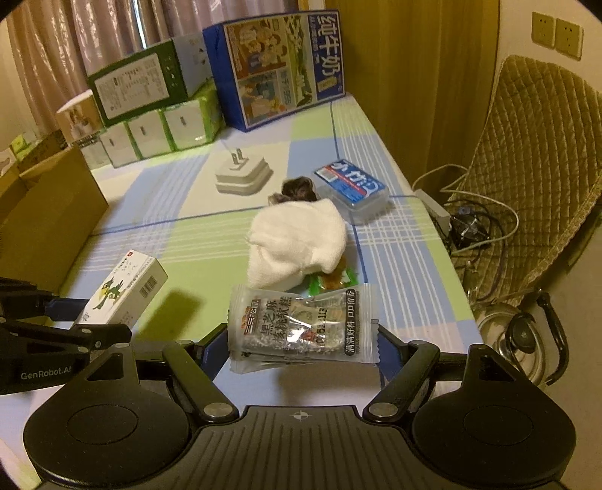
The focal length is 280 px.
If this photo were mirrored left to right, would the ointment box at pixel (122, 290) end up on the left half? No
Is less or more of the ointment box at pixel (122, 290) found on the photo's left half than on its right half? More
